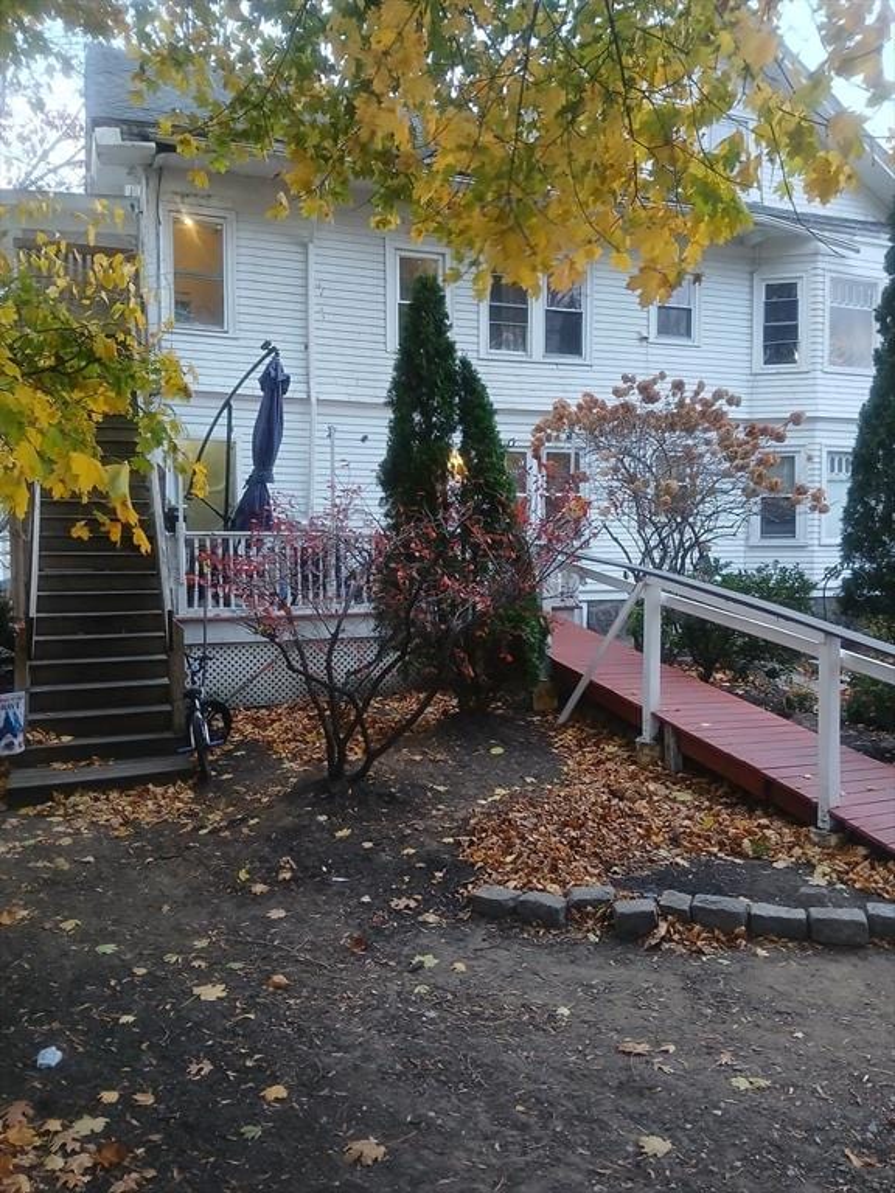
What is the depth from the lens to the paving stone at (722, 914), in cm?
457.0
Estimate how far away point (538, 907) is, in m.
4.668
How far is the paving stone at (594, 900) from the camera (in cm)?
472.3
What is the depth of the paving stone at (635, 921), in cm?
453.5
